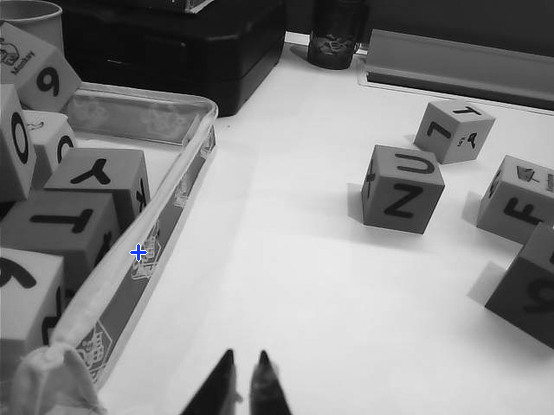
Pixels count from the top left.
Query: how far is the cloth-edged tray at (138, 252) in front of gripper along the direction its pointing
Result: ~4.3 inches.
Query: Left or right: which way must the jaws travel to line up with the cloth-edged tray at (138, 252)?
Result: Left.
